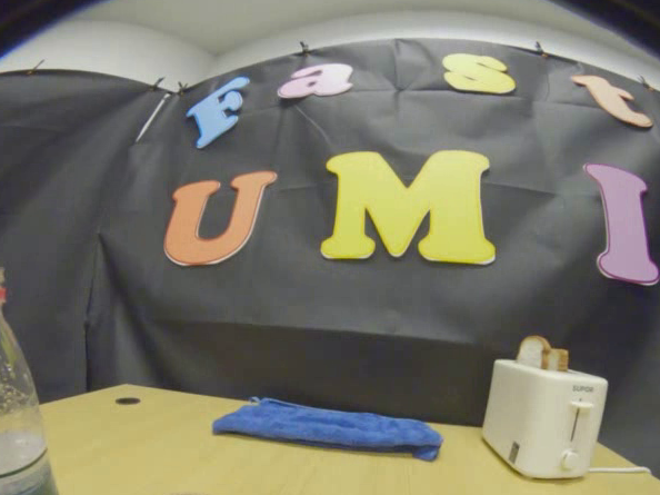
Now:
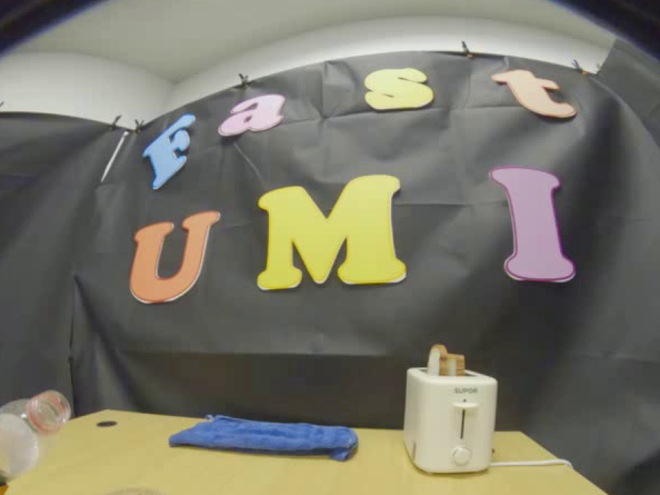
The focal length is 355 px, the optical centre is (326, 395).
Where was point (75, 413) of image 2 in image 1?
[88, 386]
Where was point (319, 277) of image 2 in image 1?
[396, 250]
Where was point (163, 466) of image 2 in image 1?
[212, 459]
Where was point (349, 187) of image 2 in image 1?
[433, 159]
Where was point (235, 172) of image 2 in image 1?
[296, 134]
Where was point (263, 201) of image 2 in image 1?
[332, 164]
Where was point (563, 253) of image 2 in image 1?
[650, 256]
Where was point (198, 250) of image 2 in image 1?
[249, 211]
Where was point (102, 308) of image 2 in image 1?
[129, 270]
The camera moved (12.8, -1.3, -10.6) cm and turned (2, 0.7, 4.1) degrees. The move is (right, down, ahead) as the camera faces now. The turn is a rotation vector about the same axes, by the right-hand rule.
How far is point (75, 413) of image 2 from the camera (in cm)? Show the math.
Same point in image 1: (88, 386)
Lens distortion: too large to triangulate
Depth by eye: about 102.9 cm
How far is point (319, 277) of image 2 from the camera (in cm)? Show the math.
Same point in image 1: (396, 250)
Lens distortion: too large to triangulate
Depth by eye: about 77.4 cm
